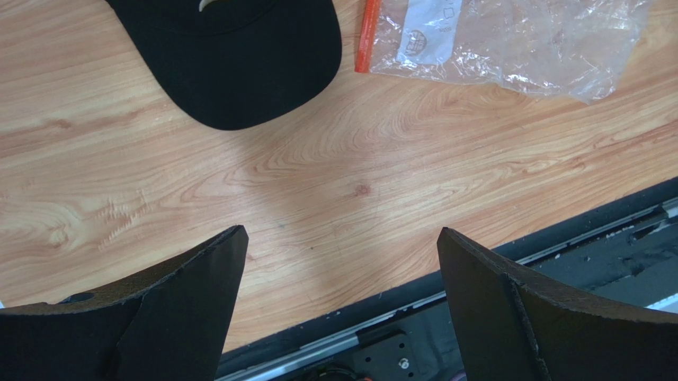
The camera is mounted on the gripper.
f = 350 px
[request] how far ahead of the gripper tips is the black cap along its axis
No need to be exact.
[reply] 18 cm
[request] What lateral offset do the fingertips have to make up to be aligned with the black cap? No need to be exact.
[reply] 8 cm to the left
